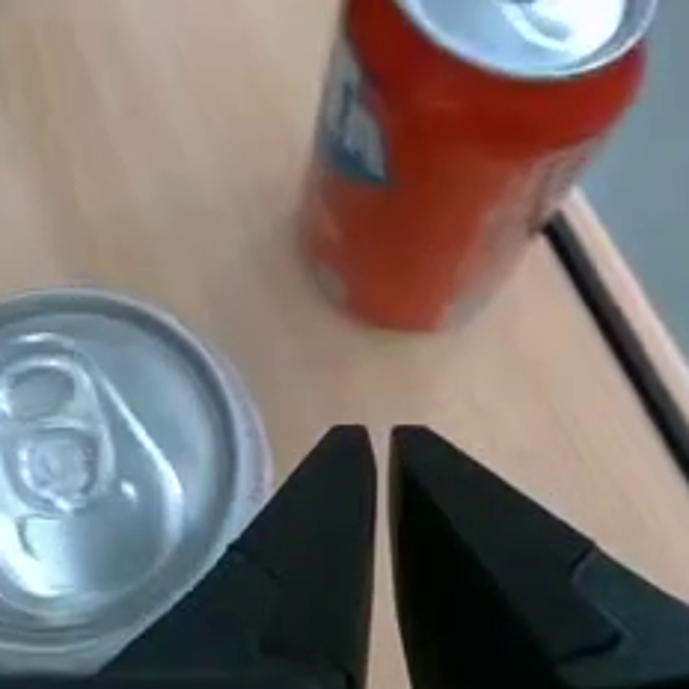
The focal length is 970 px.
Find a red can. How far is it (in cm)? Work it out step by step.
Position in the image: (467, 114)
Endpoints: (331, 65), (612, 129)
Size in the image = √((612 − 331)² + (129 − 65)²) = 288 px
Real size ≈ 5.9 cm
Depth = focal length × real size / size in the image = 970 × 5.9 / 288 = 19.9 cm
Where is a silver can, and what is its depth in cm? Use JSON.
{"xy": [60, 482], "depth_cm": 14.1}
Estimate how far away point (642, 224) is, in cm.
133.3
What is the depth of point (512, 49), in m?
0.180
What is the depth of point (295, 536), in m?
0.077
